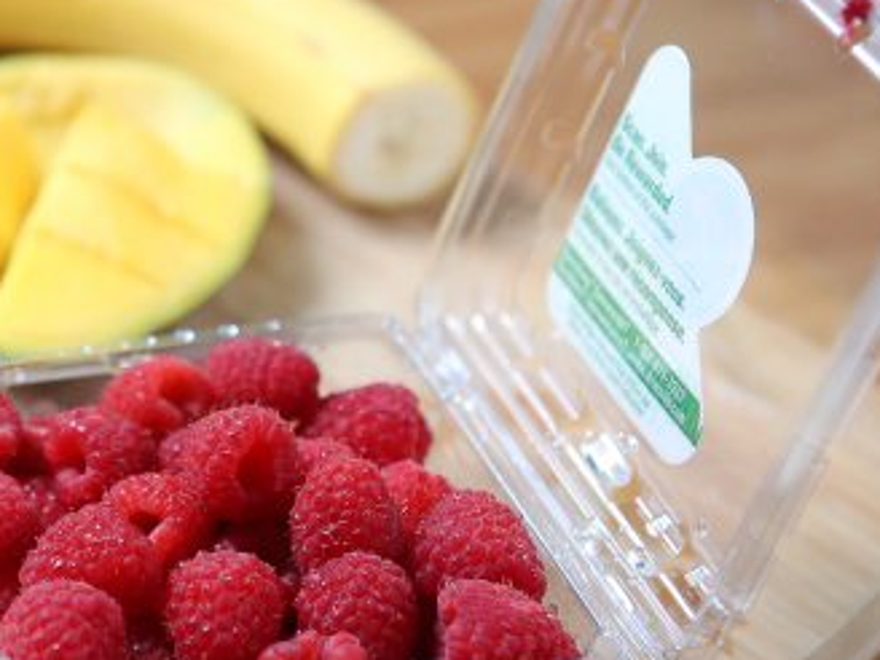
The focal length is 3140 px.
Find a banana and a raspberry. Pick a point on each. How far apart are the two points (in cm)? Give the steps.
Banana: pixel (95, 1), depth ≈ 66.6 cm
Raspberry: pixel (495, 631), depth ≈ 47.7 cm
Difference in the image plane ≈ 13.4 cm
Depth difference = 66.6 - 47.7 = 18.9 cm
Straight-line distance = √(difference in the image plane² + depth difference²) = √(13.4² + 18.9²) = 23.2 cm
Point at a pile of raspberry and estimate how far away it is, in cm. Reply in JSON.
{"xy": [229, 543], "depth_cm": 50.7}
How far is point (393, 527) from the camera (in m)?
0.500
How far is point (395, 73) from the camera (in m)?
0.624
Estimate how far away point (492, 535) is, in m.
0.493
